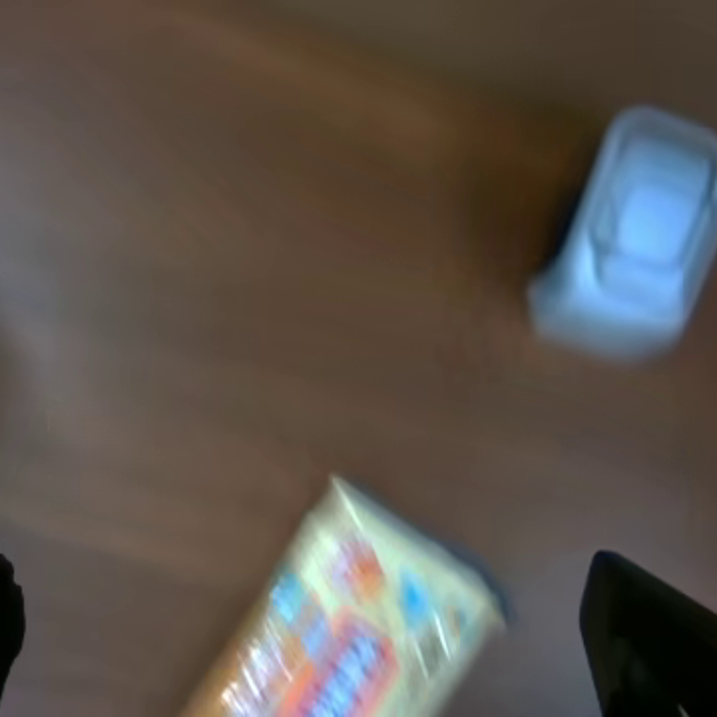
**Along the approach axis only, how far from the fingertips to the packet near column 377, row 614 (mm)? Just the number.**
221

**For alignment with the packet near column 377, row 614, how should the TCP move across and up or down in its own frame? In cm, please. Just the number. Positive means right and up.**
(4.7, -24.8)

